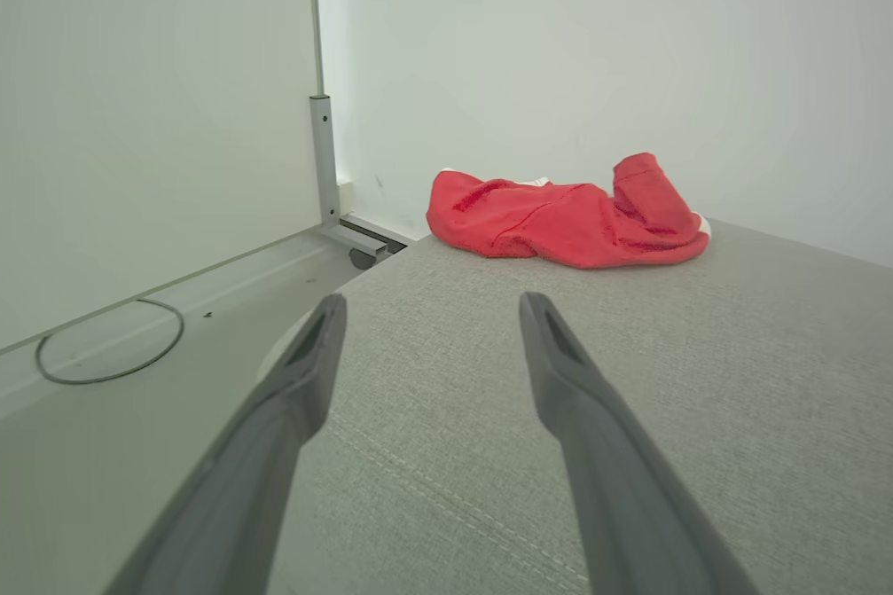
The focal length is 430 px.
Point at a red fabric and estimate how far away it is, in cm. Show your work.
Position in the image: (575, 225)
Edge pixels: (430, 227), (686, 205)
Size in pixels = sqrt((686 - 430)**2 + (227 - 205)**2) = 257 px
True size ~ 23.5 cm
Depth = focal length * true size / size in pixels = 430 * 23.5 / 257 = 39.3 cm
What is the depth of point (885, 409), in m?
0.241
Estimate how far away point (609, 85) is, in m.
0.668
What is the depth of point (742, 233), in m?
0.444
